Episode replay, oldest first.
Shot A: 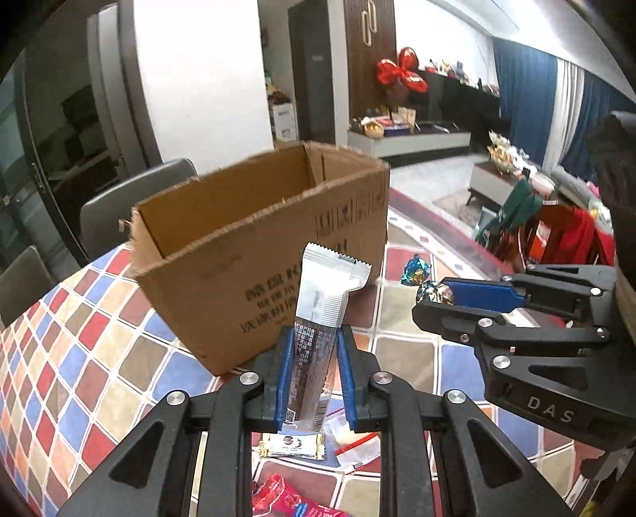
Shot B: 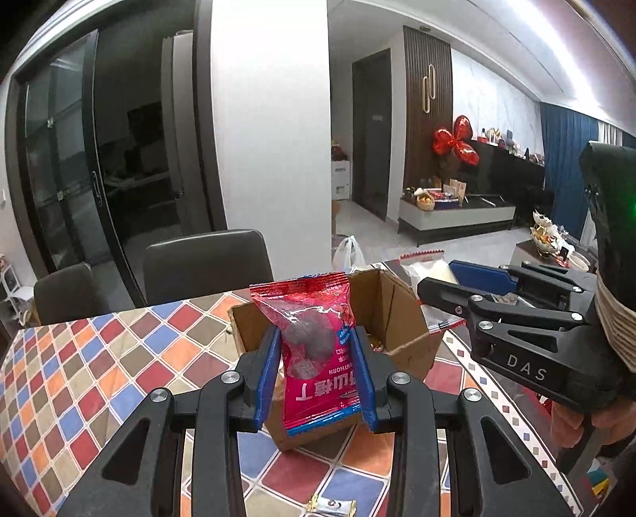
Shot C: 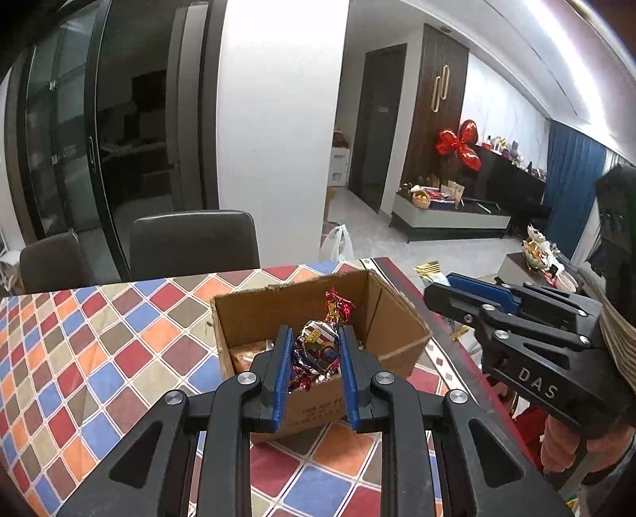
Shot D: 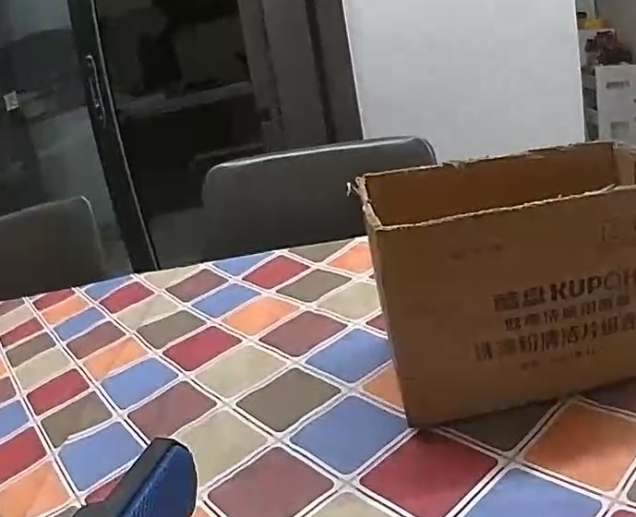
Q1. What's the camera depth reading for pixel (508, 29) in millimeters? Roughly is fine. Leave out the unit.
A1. 1301

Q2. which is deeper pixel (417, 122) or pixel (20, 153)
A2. pixel (20, 153)

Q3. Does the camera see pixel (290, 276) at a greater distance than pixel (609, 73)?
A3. No

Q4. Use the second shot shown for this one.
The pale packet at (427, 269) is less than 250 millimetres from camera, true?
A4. Yes

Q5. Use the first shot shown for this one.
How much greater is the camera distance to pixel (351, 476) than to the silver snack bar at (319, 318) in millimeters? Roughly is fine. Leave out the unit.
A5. 34

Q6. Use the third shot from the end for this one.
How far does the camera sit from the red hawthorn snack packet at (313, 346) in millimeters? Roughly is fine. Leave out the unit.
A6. 112

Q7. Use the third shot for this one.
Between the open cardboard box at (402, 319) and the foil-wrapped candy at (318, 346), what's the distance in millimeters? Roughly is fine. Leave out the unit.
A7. 234

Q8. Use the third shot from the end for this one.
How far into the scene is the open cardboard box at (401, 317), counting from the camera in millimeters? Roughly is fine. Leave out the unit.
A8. 347

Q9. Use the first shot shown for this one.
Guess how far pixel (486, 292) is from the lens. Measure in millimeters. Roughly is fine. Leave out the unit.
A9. 121

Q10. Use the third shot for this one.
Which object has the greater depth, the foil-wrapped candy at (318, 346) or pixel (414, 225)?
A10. pixel (414, 225)

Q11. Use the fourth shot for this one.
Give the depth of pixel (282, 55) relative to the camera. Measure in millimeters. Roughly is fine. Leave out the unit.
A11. 1592

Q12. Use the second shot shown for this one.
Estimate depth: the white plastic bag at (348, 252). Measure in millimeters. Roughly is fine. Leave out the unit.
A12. 1593

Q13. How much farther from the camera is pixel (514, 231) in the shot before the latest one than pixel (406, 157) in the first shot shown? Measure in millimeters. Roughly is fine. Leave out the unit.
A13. 621

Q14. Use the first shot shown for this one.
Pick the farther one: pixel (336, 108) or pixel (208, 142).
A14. pixel (336, 108)

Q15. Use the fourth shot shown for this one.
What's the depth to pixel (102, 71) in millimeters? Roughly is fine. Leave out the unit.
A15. 1546

